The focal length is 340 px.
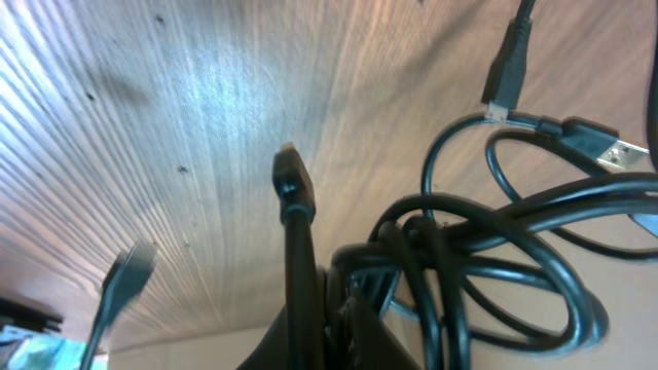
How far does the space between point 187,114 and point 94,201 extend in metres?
0.129

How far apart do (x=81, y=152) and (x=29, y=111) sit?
0.127 ft

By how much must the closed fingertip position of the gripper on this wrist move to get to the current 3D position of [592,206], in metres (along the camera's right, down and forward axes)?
(0.083, -0.027, 0.008)

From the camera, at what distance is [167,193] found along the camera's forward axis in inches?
10.59

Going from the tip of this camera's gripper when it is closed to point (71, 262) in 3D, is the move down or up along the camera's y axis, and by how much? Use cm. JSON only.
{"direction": "down", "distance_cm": 4.6}

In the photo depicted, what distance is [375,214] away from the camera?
15.15 inches

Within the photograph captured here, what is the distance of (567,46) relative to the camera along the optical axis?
0.211 m

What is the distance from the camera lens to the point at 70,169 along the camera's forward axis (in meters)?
0.222

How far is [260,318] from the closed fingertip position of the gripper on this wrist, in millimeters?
769

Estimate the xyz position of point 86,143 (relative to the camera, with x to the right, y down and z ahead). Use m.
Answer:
(-0.150, -0.026, 0.205)

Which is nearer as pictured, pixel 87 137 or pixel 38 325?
pixel 87 137

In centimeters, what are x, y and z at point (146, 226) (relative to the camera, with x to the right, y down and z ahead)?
(-17.1, 3.8, 30.9)

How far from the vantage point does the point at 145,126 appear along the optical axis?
0.663 ft

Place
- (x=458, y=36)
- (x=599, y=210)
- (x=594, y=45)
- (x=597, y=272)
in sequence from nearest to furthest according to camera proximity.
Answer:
(x=599, y=210) < (x=458, y=36) < (x=594, y=45) < (x=597, y=272)

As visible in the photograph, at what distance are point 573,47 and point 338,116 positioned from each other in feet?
0.517

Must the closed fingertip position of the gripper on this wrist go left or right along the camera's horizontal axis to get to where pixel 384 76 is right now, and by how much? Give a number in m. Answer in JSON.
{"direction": "right", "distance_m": 0.034}

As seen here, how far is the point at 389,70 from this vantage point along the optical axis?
0.201 metres

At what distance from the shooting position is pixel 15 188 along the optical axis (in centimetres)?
22.9

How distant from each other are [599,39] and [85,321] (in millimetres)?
723

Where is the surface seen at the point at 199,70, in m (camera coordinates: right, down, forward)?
(-0.069, -0.061, 0.176)

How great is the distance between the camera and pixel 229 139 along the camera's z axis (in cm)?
22.7

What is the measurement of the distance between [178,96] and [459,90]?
0.180 m

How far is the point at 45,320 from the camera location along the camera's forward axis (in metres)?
0.478

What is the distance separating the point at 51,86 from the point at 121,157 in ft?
0.209

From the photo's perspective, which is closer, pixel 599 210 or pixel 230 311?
pixel 599 210

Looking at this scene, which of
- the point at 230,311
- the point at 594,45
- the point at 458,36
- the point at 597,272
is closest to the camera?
the point at 458,36

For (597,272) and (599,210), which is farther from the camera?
(597,272)
